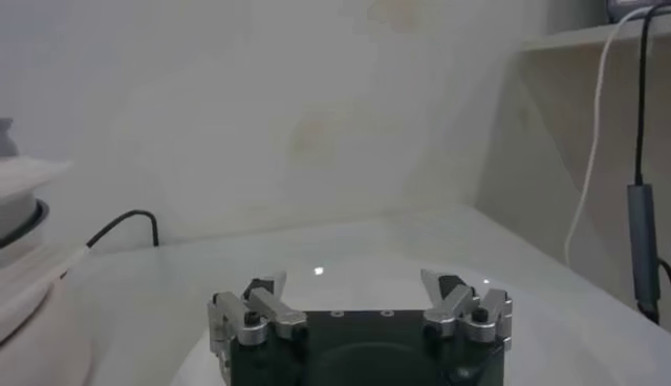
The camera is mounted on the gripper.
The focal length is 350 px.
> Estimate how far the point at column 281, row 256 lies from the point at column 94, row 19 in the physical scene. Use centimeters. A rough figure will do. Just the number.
41
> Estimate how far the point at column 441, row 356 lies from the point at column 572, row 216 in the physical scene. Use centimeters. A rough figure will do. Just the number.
69
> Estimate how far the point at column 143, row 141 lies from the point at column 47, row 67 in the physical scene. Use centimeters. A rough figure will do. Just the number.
15
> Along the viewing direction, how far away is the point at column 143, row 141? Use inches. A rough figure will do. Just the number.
20
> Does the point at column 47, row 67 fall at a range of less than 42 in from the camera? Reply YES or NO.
YES
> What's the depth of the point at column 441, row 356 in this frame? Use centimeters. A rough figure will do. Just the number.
13
